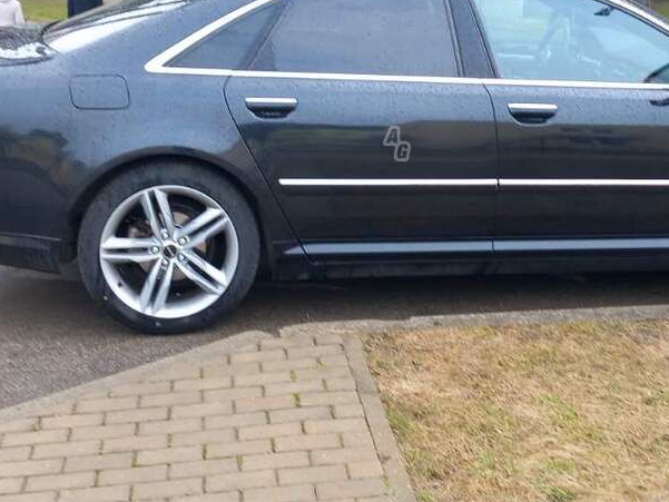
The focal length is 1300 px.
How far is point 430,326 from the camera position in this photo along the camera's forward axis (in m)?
5.52

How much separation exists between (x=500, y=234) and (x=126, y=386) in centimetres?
195

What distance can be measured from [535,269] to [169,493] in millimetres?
2552

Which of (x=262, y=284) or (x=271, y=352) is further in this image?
(x=262, y=284)

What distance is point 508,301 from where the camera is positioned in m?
6.32

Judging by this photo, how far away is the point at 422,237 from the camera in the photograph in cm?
592

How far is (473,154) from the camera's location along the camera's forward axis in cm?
580

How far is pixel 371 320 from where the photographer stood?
5.83 metres

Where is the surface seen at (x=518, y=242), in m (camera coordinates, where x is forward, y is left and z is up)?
(5.99, -0.85, 0.04)

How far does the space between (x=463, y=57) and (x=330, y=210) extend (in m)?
0.93

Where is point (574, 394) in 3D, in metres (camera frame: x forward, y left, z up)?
(4.78, -0.88, -0.52)

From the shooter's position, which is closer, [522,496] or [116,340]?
[522,496]

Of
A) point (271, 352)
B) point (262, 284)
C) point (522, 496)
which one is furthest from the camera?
point (262, 284)

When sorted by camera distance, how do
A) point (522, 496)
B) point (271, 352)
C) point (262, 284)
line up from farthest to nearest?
point (262, 284)
point (271, 352)
point (522, 496)

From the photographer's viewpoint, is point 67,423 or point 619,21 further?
point 619,21

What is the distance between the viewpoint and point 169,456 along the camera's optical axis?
4299 millimetres

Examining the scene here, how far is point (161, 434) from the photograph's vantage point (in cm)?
447

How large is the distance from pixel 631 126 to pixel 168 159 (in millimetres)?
2102

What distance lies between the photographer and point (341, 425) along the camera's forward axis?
14.7 feet

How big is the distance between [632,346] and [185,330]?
194 cm

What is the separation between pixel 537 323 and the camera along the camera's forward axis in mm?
5568

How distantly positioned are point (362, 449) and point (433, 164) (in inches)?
72.3

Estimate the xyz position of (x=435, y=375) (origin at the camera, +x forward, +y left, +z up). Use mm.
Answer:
(4949, -384, -467)
